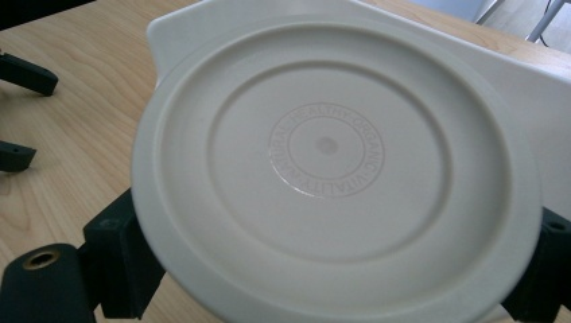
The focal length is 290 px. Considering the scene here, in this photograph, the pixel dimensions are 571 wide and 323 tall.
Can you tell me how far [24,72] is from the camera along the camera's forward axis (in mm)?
256

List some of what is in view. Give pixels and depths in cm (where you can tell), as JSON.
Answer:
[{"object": "cream round lid", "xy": [329, 167]}, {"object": "bin wall", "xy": [519, 74], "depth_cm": 16.4}]

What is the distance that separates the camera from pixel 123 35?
0.350 m

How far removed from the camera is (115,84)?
0.291 m

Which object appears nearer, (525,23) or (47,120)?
(47,120)

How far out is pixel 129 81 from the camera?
0.294 metres

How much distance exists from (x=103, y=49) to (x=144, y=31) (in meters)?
0.053

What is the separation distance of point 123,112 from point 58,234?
4.67 inches

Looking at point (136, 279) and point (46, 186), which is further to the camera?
point (46, 186)

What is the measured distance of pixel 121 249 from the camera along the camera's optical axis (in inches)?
2.50

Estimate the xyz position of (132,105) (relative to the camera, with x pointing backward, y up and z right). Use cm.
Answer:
(-27.1, 5.2, -14.2)

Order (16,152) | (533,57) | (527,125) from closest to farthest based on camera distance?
(527,125), (16,152), (533,57)

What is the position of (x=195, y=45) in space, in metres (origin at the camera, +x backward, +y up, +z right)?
(-0.213, 0.085, -0.065)

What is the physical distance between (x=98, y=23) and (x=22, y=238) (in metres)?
0.295

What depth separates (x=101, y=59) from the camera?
1.041ft

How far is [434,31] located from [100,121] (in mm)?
272

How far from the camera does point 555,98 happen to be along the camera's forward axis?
15.8 centimetres

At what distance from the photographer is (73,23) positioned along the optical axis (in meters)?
0.368
